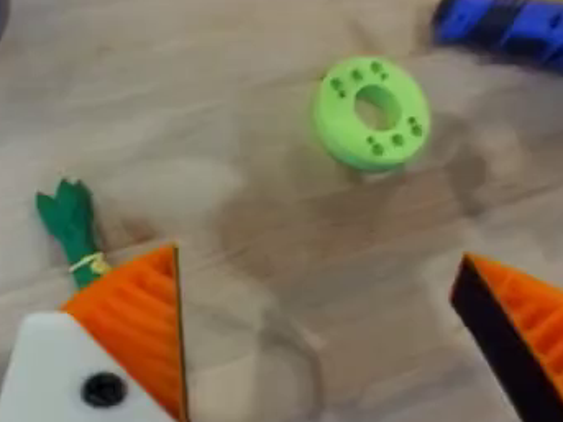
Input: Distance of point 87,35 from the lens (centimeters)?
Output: 42.3cm
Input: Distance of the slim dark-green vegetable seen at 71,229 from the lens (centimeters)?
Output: 35.2cm
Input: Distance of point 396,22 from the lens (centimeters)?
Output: 52.9cm
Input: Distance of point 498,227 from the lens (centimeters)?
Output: 49.7cm
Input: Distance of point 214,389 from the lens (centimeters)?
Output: 37.7cm
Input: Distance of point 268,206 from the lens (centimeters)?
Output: 43.1cm
